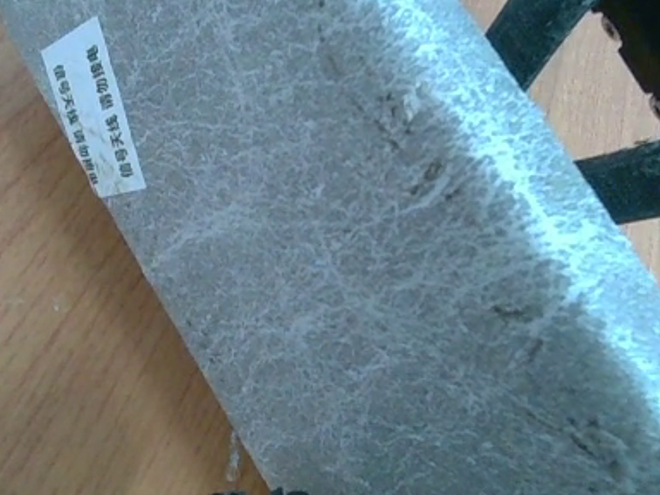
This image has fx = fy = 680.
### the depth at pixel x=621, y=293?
Estimated at 66 mm.

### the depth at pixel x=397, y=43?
Estimated at 69 mm.

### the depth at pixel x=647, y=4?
Estimated at 135 mm.

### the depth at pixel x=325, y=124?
Estimated at 76 mm.

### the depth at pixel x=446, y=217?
Estimated at 70 mm.

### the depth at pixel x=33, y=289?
Estimated at 122 mm.

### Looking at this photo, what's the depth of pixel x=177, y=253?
Roughly 102 mm.

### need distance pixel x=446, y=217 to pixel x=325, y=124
It's about 17 mm.

